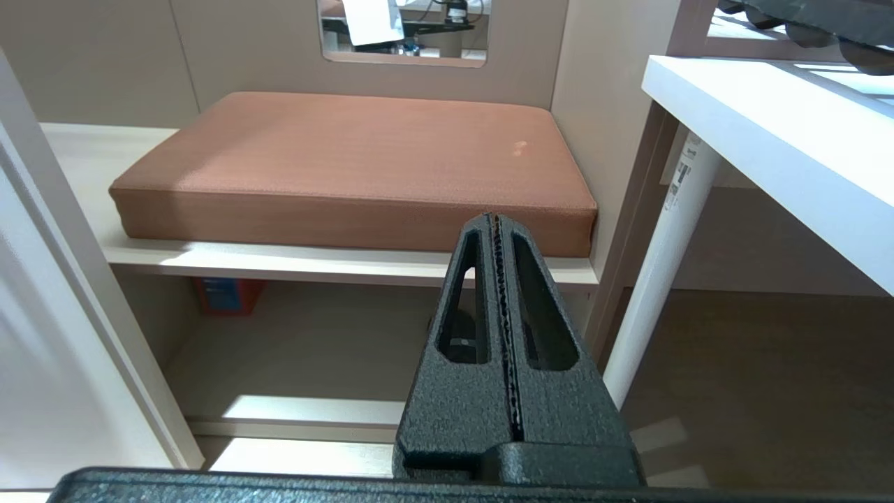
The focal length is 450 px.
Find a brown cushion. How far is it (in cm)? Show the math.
Location: (356, 154)
Endpoints: (137, 161), (585, 183)
Span in the image = √((585 - 137)² + (183 - 161)²) = 449 px
True span ≈ 64.4 cm
Distance = focal length × true span / span in the image = 450 × 64.4 / 449 = 64.5 cm
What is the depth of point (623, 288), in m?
0.611
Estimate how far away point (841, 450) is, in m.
0.878
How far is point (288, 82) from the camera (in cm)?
91.9
